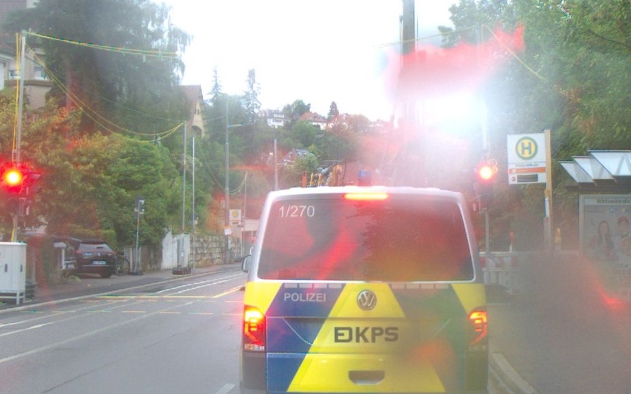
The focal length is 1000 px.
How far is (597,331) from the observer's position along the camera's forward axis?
51.4ft

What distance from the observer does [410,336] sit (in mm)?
6934

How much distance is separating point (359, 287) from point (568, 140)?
22.7 m

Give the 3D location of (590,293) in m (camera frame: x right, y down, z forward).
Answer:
(5.24, 1.76, 18.91)

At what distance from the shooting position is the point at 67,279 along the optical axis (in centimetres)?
3233

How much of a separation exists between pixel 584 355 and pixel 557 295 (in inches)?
239

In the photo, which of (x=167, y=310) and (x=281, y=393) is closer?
(x=281, y=393)

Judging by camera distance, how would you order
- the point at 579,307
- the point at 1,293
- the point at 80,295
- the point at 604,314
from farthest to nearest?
the point at 80,295
the point at 1,293
the point at 579,307
the point at 604,314

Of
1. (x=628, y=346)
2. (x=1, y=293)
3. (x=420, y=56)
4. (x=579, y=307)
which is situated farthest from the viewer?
(x=420, y=56)

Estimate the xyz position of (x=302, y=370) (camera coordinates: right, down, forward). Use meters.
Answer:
(-0.09, 1.16, 6.96)

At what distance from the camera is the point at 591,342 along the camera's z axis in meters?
14.1

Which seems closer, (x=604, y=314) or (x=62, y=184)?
(x=604, y=314)

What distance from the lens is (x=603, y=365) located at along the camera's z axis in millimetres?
11667

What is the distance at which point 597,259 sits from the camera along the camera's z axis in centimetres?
1894

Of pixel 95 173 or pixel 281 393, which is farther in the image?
pixel 95 173

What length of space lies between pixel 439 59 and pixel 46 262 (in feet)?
102

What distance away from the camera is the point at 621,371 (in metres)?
11.1

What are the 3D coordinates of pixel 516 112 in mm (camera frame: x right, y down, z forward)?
(6436, -2566, 31958)

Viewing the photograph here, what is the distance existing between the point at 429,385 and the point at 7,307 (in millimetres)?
17246

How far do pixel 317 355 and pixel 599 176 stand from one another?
33.2 feet

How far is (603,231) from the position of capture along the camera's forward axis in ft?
62.0

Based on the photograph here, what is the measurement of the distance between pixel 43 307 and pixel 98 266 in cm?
1337

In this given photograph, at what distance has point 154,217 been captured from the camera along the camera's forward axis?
43.8m
